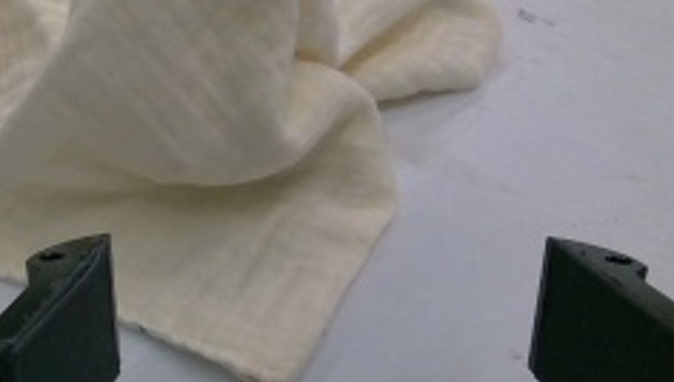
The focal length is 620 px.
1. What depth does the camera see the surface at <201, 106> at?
15.3 cm
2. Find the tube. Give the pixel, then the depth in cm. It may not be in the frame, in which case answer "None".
None
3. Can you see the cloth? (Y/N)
Y
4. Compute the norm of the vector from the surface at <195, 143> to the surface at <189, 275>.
4.0 cm
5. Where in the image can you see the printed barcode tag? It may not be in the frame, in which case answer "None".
None
